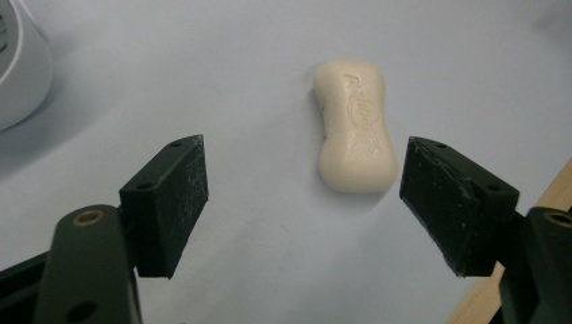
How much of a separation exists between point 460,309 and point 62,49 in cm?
31.8

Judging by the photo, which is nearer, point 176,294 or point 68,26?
point 176,294

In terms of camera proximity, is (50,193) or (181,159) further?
(50,193)

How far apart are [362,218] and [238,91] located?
0.124 m

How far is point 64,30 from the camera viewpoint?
20.7 centimetres

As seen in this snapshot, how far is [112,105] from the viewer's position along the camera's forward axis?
0.195 meters

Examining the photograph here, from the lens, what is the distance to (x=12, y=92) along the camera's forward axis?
0.148 metres

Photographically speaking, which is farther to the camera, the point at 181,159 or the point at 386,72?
the point at 386,72

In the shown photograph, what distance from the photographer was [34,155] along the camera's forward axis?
0.178 meters

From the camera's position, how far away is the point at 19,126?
0.182 meters

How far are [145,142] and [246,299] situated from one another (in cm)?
11.7

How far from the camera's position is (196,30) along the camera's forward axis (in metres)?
0.223

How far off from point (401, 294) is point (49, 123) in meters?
0.248

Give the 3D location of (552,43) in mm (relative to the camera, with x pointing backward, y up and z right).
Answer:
(-275, 112, 251)

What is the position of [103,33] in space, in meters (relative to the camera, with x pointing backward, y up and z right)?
(-0.211, 0.094, -0.133)

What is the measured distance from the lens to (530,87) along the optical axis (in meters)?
0.254

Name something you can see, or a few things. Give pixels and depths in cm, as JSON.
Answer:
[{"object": "soap", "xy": [354, 126], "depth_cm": 18.1}]

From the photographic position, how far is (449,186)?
81mm
